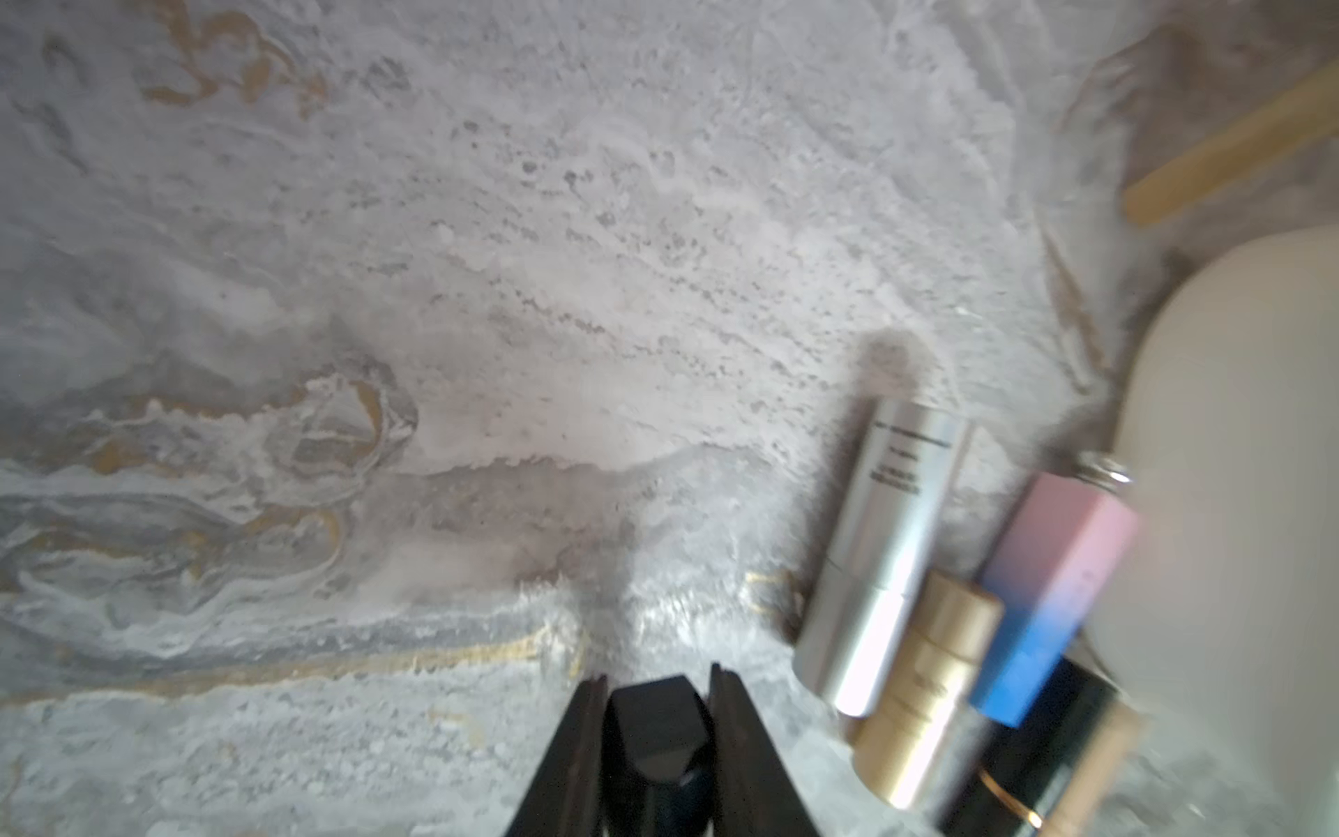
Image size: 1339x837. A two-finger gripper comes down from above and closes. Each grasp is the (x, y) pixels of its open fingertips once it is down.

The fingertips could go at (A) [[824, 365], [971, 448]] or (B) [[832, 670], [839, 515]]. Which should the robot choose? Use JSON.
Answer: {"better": "A", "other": "finger_hits_object"}

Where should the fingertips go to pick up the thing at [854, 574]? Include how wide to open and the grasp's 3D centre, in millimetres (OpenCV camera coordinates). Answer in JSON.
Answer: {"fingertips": [[798, 692], [919, 371]], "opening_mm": 89, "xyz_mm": [53, 28, 126]}

